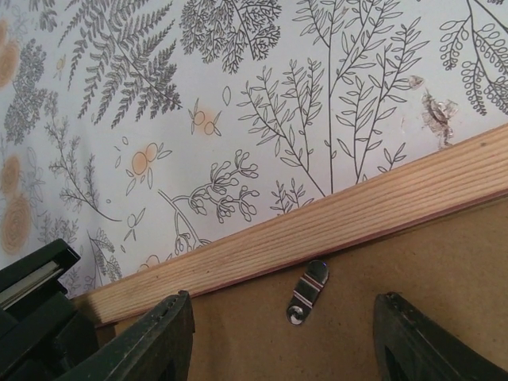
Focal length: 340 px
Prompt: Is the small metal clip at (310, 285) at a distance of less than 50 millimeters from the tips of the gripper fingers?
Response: yep

